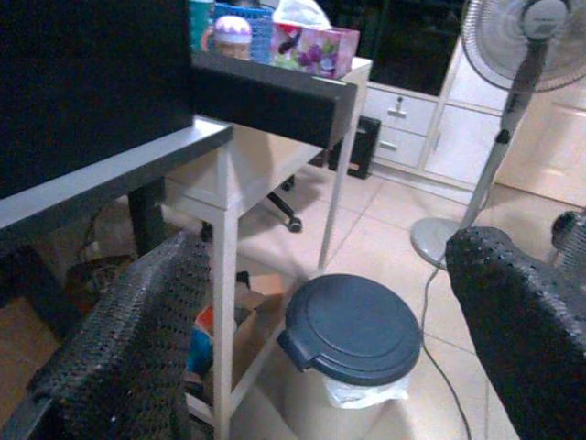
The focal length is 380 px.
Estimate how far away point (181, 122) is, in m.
0.348
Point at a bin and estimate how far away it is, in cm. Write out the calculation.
Position in the image: (352, 334)
Opposite edges: (289, 357), (417, 357)
Size in the image = 417 - 289 = 128 px
Real size: about 22.5 cm
Depth = focal length * real size / size in the image = 380 * 22.5 / 128 = 66.8 cm
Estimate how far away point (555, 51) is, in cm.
98.0
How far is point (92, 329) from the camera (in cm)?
6.1
